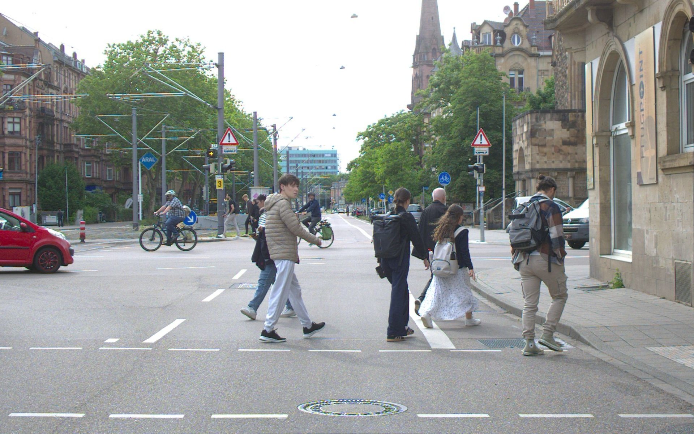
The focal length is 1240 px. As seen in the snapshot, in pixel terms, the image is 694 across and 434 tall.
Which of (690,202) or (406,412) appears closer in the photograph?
(406,412)

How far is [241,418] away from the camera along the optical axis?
8.60 meters

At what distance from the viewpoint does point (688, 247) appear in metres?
16.5

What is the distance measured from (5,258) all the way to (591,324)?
1463 centimetres

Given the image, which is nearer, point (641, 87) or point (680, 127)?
point (680, 127)

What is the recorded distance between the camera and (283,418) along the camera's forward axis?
27.9ft

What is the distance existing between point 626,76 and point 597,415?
42.8ft

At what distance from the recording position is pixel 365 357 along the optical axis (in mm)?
12135

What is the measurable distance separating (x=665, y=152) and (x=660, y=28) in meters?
1.80

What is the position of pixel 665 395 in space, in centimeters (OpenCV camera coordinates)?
(245, 139, 946)

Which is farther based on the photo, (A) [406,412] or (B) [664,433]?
(A) [406,412]

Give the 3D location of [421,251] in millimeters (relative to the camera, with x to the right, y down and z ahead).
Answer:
(826, 416, 13372)

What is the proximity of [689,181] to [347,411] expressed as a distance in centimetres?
892

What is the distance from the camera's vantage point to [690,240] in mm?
16356

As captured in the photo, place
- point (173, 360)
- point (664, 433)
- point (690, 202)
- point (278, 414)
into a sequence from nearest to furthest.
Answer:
point (664, 433)
point (278, 414)
point (173, 360)
point (690, 202)

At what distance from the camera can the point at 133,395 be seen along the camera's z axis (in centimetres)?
946

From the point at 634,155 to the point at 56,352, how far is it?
12198 mm

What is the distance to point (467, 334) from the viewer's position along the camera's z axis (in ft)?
47.1

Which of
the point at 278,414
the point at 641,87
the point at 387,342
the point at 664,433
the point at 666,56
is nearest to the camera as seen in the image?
the point at 664,433

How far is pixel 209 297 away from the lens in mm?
19955

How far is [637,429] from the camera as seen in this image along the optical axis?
26.7 ft

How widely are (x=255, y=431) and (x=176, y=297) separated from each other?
1193 cm

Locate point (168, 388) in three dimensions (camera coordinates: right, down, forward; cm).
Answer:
(-141, 140, 993)
